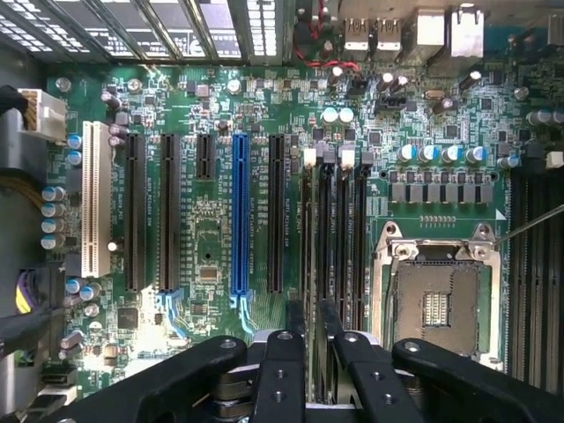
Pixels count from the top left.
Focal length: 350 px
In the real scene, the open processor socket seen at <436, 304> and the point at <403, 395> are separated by 5.5 inches, point to point.
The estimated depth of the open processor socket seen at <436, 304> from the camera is 8.0 inches.
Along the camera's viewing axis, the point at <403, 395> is 3.1 inches out.
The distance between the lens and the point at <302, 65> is 7.9 inches.
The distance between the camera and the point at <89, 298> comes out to 7.6 inches.
